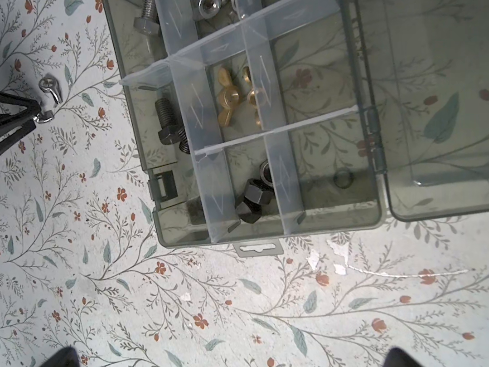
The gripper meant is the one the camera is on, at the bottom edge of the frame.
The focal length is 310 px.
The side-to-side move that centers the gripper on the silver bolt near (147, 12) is 3 inches left.
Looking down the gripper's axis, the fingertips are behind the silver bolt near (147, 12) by 11 inches.
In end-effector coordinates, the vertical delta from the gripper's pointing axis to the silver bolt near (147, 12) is 4 inches up.
